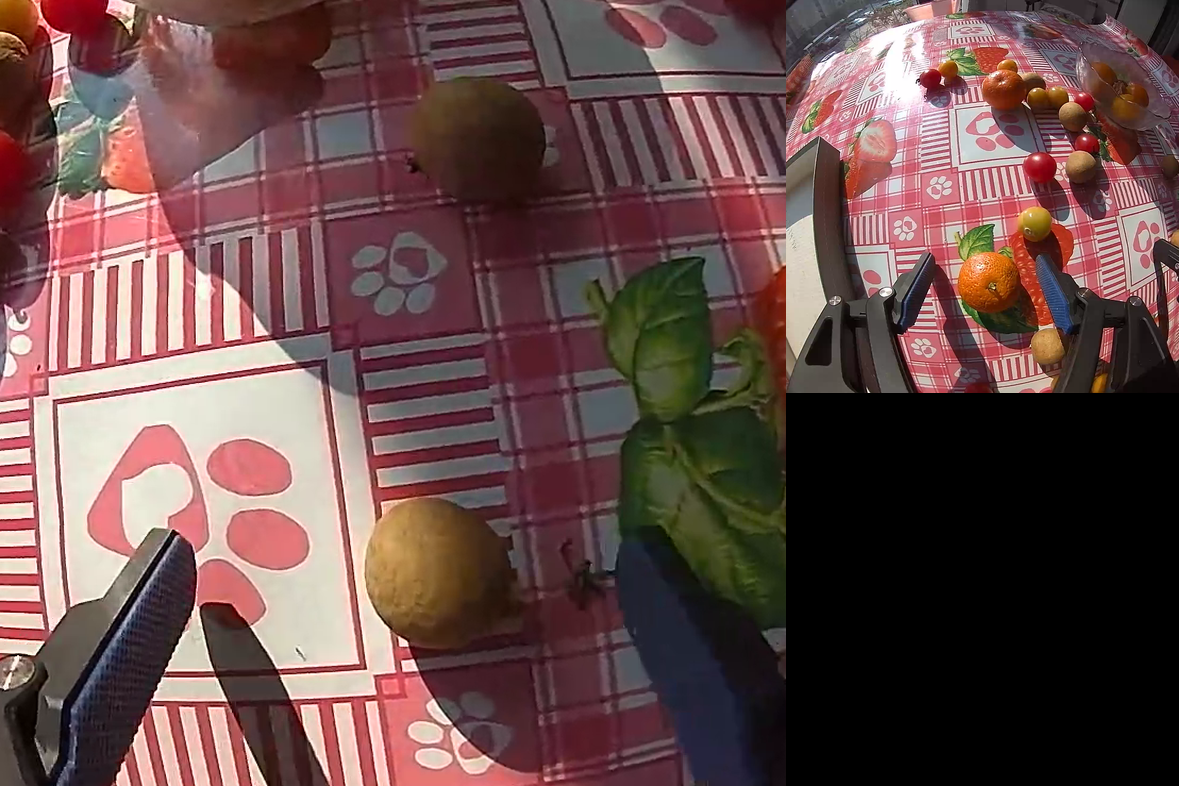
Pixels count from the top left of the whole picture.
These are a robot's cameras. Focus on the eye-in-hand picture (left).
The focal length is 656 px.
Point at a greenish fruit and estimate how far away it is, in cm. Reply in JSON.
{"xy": [479, 137], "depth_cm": 11.8}
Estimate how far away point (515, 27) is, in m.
0.146
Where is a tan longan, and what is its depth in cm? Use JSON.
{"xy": [441, 574], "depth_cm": 10.1}
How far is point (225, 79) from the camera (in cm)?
14.9
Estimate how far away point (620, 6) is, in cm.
14.6
